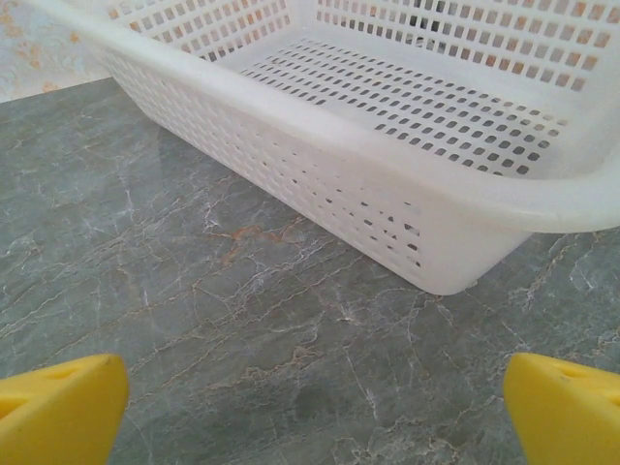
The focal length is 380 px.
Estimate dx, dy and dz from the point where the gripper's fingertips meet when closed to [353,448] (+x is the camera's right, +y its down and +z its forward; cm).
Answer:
(1.5, 4.9, 5.2)

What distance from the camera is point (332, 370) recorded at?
16.5 cm

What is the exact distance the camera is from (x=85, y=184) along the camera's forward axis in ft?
0.875

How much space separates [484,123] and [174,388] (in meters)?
0.251

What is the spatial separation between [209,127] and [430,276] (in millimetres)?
135

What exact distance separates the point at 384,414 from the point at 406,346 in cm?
3.1

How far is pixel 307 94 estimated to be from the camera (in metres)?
0.308

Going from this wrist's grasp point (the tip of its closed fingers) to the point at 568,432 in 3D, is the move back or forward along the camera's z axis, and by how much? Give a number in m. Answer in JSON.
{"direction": "back", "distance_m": 0.022}

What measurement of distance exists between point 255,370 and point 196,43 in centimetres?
28.1

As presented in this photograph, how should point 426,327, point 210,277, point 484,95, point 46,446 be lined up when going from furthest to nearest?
point 484,95
point 210,277
point 426,327
point 46,446

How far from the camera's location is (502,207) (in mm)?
80

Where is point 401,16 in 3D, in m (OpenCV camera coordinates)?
(0.074, -0.180, 0.318)

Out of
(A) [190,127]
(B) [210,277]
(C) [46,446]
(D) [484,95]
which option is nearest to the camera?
(C) [46,446]

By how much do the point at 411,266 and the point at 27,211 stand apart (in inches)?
9.98

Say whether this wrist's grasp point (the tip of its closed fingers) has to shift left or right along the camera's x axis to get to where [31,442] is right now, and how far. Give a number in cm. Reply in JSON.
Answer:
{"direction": "left", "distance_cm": 4.9}

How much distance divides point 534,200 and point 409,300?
4.45 inches

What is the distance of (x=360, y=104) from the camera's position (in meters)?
0.292

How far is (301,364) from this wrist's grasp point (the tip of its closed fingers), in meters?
0.080

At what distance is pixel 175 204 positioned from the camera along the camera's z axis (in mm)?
244

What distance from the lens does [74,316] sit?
0.643 feet

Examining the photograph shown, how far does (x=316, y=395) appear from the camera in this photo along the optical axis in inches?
6.27

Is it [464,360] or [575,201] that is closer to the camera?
[575,201]

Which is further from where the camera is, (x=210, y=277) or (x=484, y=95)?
(x=484, y=95)

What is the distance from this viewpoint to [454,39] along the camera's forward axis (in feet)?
0.942

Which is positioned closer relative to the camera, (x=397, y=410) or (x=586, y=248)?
(x=397, y=410)

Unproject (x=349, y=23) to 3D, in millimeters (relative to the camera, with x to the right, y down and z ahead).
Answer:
(33, -195, 358)

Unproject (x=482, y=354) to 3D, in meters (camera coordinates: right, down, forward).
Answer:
(0.074, 0.054, 0.164)
